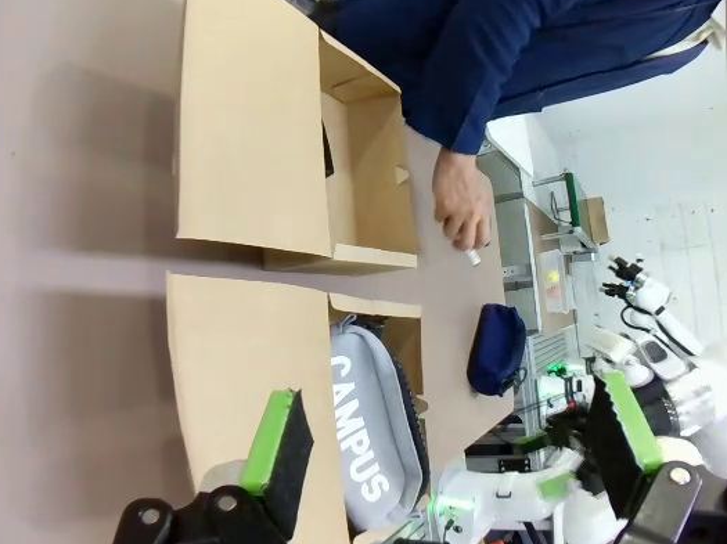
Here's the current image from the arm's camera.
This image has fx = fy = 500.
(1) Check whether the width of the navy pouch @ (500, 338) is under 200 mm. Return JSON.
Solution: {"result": true}
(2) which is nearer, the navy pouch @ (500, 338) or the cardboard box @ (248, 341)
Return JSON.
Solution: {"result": "cardboard box"}
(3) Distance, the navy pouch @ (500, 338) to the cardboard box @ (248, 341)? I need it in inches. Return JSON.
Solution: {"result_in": 30.1}
